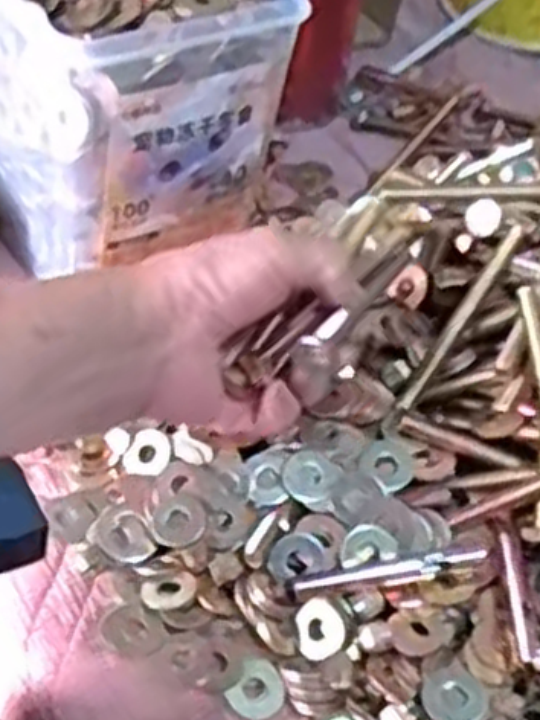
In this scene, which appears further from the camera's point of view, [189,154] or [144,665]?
[189,154]

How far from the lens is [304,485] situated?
0.49 meters

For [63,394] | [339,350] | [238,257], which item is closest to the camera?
[63,394]

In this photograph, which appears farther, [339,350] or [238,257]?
[339,350]

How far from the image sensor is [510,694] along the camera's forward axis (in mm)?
424

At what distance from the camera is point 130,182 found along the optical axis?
555 mm

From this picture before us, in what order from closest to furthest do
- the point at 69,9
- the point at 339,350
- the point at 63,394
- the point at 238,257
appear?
1. the point at 63,394
2. the point at 238,257
3. the point at 339,350
4. the point at 69,9

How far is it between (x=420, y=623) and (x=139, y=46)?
29.2 cm

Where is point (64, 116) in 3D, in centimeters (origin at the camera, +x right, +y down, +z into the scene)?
(-9.9, -11.6, 52.3)

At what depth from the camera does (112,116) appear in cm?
52.3

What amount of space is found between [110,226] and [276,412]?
161mm

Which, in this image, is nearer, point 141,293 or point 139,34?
point 141,293

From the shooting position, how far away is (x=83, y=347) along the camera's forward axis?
0.39m

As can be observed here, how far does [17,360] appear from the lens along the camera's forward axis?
0.37 m

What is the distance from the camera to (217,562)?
0.46 m

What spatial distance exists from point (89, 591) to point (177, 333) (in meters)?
0.13

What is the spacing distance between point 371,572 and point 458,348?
120 mm

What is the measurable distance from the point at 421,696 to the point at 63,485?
0.19 metres

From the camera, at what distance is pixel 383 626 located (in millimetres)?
448

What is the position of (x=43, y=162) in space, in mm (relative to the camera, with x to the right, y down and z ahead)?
(-116, -100, 551)

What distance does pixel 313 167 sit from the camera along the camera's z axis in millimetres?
737

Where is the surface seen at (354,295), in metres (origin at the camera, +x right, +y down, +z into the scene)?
(0.036, -0.028, 0.480)

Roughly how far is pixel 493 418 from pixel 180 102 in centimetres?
21.4
